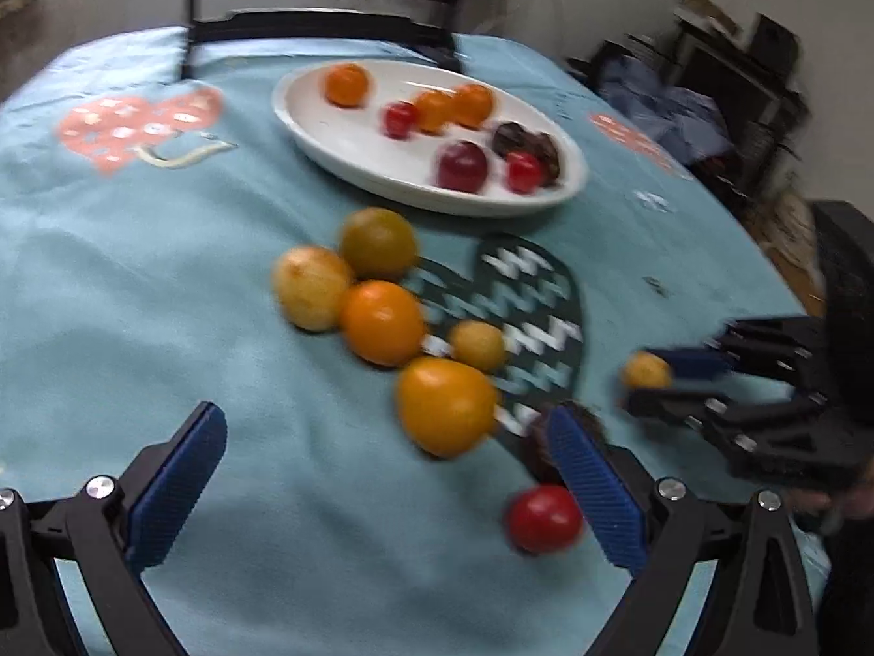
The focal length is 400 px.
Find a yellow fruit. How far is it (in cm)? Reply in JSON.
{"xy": [312, 286], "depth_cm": 16.9}
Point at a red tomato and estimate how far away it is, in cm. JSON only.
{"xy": [542, 518], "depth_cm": 12.2}
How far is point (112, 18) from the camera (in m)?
0.687
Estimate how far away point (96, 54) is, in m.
0.401
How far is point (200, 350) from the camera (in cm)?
16.5
